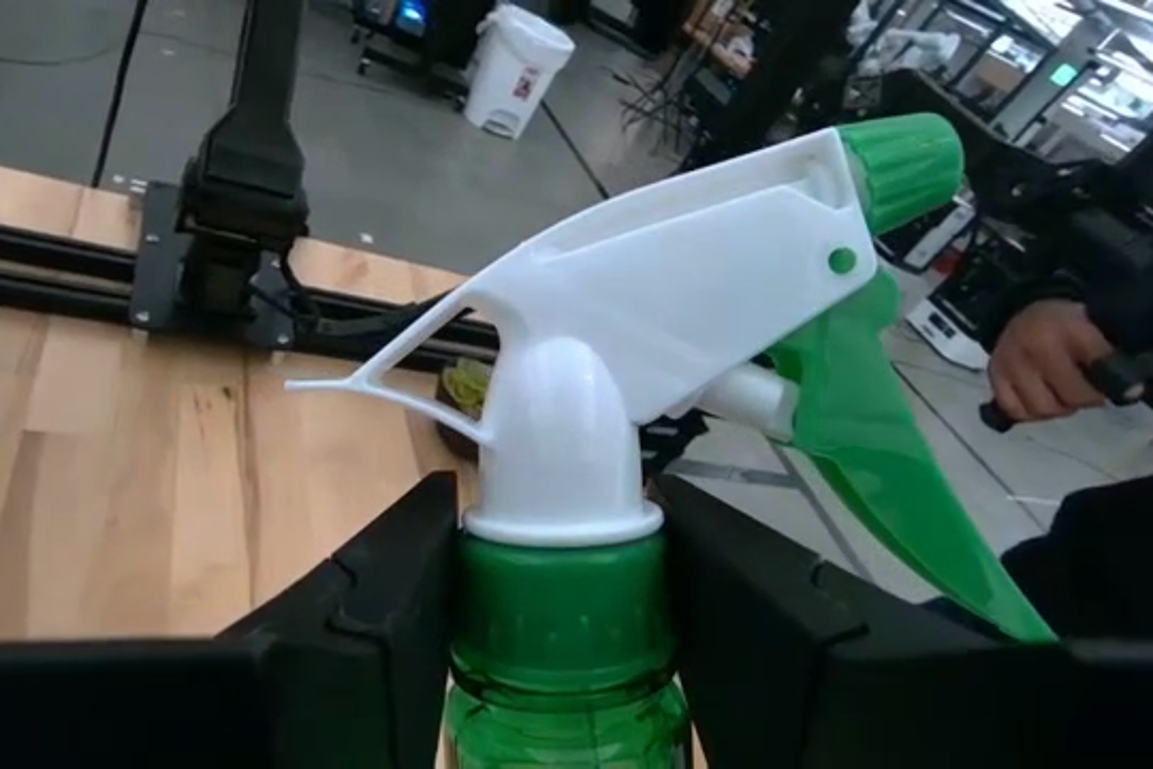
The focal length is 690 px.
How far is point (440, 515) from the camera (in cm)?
8.9
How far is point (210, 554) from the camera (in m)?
0.442
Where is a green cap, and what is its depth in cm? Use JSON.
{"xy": [904, 148], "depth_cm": 10.2}
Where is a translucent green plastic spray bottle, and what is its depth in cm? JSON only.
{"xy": [714, 268], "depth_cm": 8.9}
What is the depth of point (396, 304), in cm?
69.2
